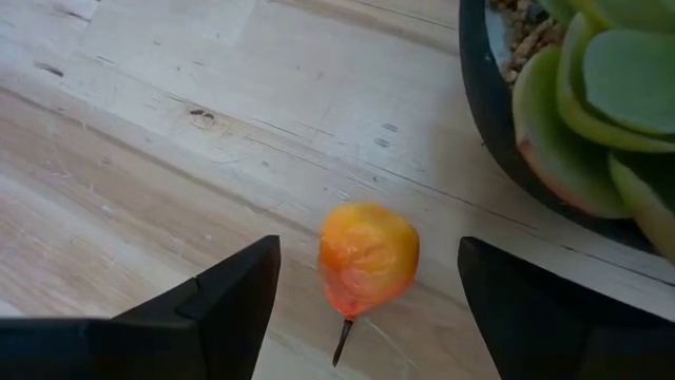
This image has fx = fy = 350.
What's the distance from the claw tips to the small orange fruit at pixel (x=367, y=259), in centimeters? around 1.7 centimeters
